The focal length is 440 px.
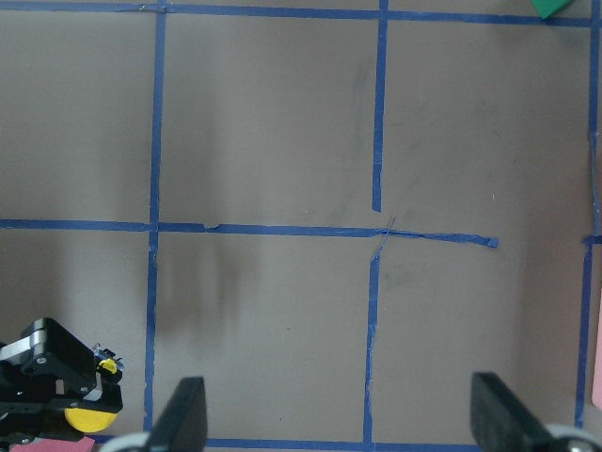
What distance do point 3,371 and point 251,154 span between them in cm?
29.5

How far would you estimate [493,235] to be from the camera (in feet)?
1.581

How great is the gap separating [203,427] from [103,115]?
1.384 ft

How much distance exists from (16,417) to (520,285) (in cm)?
48.5

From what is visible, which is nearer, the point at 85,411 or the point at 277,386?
the point at 85,411

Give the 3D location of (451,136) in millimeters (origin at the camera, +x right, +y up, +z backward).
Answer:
(163, 100, -478)

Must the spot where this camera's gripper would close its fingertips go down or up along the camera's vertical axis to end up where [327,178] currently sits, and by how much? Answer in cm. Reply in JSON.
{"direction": "up", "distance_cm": 11.1}

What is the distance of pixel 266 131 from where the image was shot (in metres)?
0.476

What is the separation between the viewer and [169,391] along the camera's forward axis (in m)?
0.482

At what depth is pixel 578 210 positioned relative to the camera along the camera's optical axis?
48.2 centimetres

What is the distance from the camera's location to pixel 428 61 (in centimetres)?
47.6

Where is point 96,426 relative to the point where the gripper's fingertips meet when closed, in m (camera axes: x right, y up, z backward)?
(-0.173, -0.097, -0.179)

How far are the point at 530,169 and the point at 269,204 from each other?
0.952 feet

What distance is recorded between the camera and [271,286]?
0.481 m

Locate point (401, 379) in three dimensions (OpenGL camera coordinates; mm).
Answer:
(110, -169, -485)

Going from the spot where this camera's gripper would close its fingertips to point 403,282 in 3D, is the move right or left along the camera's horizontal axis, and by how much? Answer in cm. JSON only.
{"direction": "right", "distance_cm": 10.0}

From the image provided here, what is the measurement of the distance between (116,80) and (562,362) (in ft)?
1.908

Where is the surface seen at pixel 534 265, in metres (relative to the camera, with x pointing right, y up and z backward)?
(0.258, -0.042, -0.483)

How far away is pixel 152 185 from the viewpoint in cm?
47.6

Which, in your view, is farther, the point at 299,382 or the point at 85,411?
the point at 299,382

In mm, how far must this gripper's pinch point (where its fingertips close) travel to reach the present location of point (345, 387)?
347

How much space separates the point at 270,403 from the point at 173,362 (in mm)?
116

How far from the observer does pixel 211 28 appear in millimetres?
472

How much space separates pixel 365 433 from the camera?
48.6 cm
